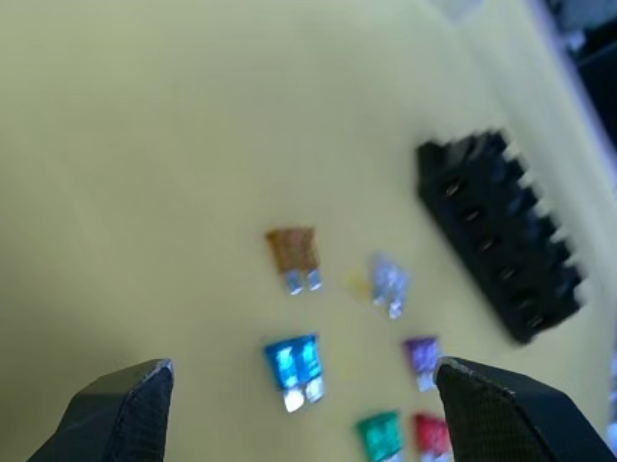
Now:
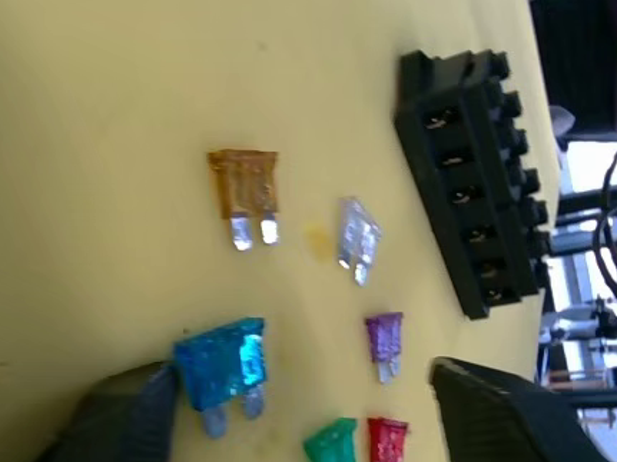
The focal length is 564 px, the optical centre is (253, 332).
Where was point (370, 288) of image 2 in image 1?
[406, 319]
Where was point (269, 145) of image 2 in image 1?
[309, 222]
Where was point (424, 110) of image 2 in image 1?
[441, 182]
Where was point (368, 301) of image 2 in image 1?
[408, 328]
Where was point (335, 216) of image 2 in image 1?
[369, 266]
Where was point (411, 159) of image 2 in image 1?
[438, 221]
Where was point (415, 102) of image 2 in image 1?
[433, 177]
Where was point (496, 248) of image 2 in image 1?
[524, 282]
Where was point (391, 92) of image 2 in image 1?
[413, 173]
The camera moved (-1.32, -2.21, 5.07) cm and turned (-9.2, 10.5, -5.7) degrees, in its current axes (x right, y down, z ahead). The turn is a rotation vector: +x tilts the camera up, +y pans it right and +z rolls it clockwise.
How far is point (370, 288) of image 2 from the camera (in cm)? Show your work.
Same point in image 1: (406, 319)
Lens distortion: small
Without the rotation = (406, 319) rotated by (9.2, -10.5, 5.7) degrees = (306, 239)
Shift in x = 306 - 370 = -64 px
Pixels from centre = 306 - 253 = 53 px
Depth = (focal length * move right - pixels from centre * move ahead) / shift = (564 * (-1.32) - 53 * 5.07) / (-64) = (-744.48 - 268.71) / (-64) = -1013.19 / (-64) = 15.8 cm
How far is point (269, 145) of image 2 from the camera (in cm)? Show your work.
Same point in image 1: (309, 222)
Lens distortion: small
Without the rotation = (309, 222) rotated by (9.2, -10.5, 5.7) degrees = (221, 126)
Shift in x = 221 - 269 = -48 px
Pixels from centre = 221 - 253 = -32 px
Depth = (focal length * move right - pixels from centre * move ahead) / shift = (564 * (-1.32) - (-32) * 5.07) / (-48) = (-744.48 - (-162.24)) / (-48) = -582.24 / (-48) = 12.1 cm
